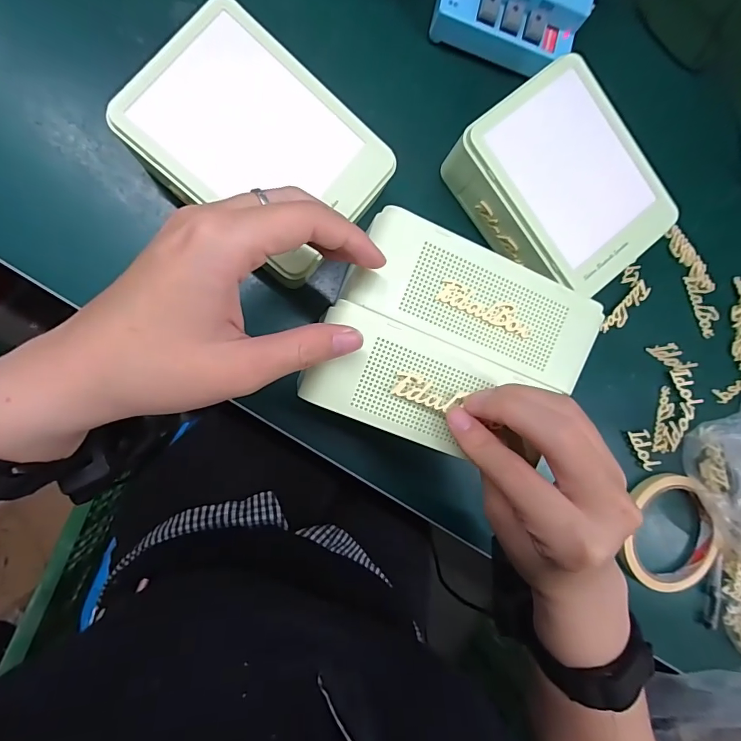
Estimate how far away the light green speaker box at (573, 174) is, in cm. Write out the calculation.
Edge pixels: (498, 102), (620, 273)
Actual size ≈ 15.1 cm
Size in pixels = √((620 - 498)² + (273 - 102)²) = 210 px
Focal length ≈ 430 px
Depth = focal length · actual size / size in pixels = 430 · 15.1 / 210 = 30.9 cm
